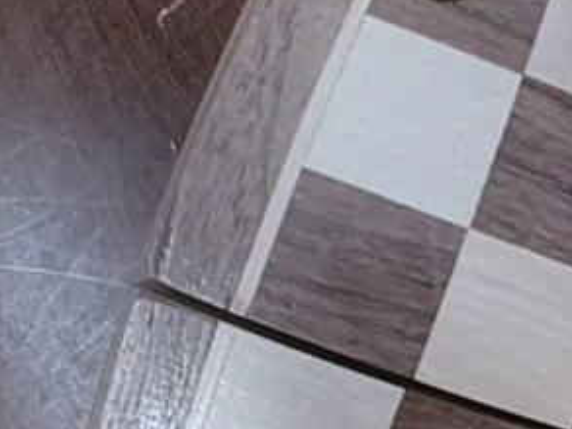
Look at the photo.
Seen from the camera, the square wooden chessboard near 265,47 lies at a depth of 117 mm.
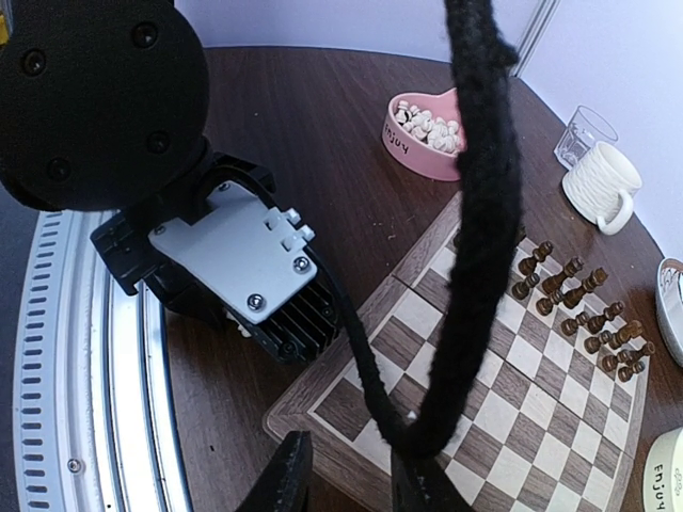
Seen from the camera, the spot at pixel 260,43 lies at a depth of 533 mm.
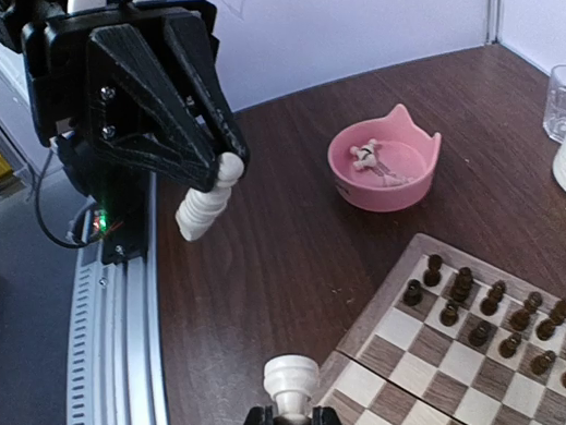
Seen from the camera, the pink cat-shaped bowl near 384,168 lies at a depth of 438 mm.
